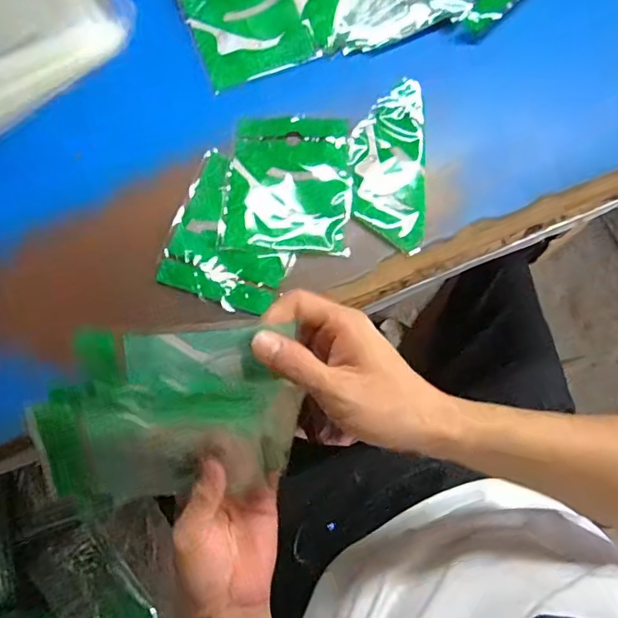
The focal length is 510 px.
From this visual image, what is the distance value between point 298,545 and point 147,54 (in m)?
0.510

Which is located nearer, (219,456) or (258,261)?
(219,456)

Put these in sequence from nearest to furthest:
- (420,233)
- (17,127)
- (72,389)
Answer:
(72,389)
(420,233)
(17,127)

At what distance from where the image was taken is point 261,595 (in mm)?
363

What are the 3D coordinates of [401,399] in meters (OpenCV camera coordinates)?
(0.057, 0.055, 0.308)

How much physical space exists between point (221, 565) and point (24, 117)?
1.412 feet

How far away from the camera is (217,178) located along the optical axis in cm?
44.8

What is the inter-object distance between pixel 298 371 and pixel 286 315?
0.041 meters

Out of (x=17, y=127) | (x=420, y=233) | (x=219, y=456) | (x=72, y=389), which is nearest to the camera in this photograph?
(x=72, y=389)

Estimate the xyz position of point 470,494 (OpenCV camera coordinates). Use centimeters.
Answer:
(14.6, 16.8, 45.6)

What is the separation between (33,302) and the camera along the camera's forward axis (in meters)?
0.512

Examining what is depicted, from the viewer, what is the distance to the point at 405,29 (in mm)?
485

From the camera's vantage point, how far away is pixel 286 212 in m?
0.438

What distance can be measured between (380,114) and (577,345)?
921mm

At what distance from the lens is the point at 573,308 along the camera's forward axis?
1.168 meters

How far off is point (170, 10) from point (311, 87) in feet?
0.530

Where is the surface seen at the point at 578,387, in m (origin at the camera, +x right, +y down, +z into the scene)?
(0.605, 0.177, 1.135)

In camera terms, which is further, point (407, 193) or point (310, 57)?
point (310, 57)

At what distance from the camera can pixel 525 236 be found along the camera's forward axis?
0.448 metres

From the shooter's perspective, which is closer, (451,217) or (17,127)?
(451,217)

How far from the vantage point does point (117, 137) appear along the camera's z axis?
48.4 cm

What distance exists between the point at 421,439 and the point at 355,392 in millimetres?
51

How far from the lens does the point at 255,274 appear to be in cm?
42.7
